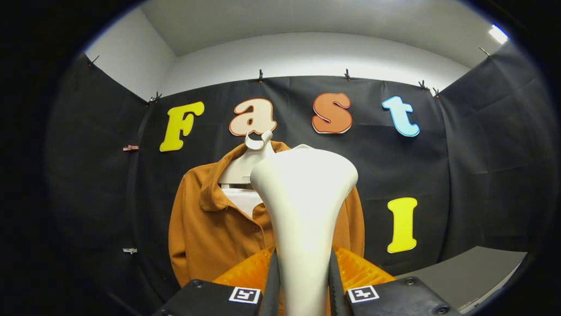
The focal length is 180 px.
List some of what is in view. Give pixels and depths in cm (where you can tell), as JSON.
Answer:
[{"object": "steamer", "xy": [303, 220], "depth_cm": 11.1}, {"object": "bench", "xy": [469, 275]}, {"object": "hanger", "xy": [248, 164]}, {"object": "shirt", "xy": [214, 227], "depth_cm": 33.1}]

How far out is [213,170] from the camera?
1.210 ft

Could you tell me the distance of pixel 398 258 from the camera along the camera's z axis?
0.603 m

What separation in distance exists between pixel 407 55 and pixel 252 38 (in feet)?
4.649

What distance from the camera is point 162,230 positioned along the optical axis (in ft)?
2.356

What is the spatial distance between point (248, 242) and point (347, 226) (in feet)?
0.636

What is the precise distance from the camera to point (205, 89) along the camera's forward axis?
0.959 meters

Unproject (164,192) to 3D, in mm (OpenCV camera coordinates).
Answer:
(-619, 190, 779)

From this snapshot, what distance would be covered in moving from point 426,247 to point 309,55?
1.591m

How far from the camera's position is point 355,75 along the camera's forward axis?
973 millimetres

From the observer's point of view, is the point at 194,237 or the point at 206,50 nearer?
the point at 194,237

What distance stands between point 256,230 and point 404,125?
3.002 feet

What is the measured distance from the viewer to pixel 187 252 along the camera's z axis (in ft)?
1.003

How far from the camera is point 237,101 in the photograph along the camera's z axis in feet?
2.975

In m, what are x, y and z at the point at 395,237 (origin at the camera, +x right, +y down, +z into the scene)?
(0.538, 0.432, 0.642)

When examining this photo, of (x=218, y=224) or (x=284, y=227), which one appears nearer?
(x=284, y=227)

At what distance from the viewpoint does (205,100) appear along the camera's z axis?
0.925 meters

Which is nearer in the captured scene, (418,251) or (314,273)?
(314,273)
